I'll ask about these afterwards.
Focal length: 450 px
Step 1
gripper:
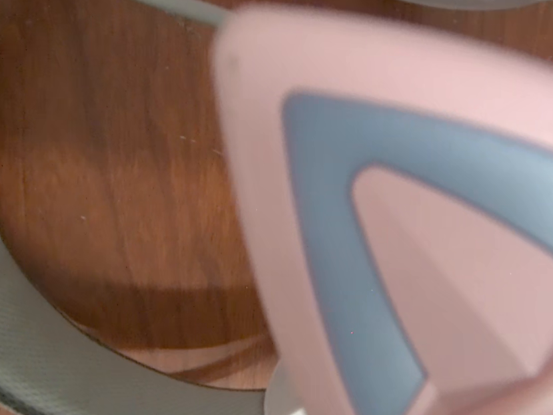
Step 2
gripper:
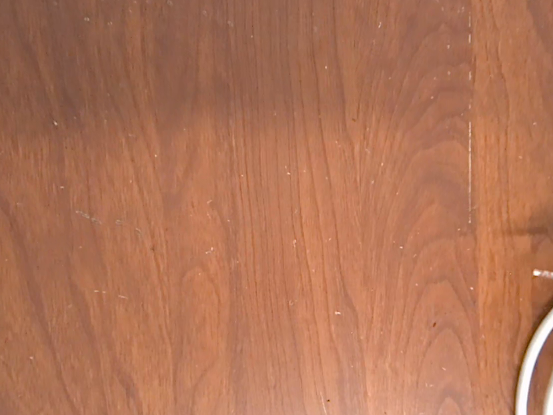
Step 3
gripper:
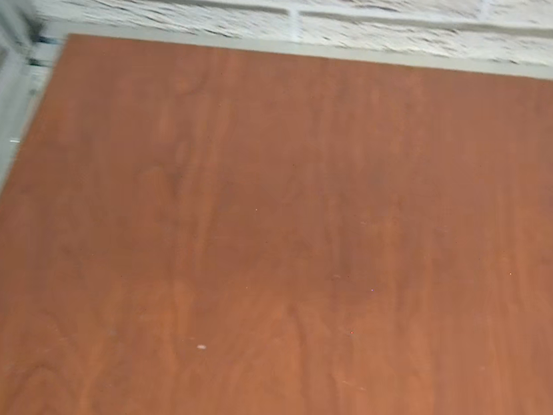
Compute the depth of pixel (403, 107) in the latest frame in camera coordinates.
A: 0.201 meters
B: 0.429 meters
B
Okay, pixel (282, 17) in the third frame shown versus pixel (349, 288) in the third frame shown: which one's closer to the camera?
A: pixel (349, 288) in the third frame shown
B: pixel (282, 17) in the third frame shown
A
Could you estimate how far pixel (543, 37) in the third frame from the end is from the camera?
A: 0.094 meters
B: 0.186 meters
B
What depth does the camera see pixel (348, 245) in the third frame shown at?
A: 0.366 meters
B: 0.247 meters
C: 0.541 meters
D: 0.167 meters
A
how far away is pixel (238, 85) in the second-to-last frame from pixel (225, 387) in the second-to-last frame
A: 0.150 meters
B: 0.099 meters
A
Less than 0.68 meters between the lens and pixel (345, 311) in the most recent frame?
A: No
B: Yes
B
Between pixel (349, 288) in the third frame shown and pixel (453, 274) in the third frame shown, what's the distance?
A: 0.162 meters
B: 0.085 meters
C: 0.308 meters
B
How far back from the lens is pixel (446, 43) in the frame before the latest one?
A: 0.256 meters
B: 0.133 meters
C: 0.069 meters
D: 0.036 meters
A
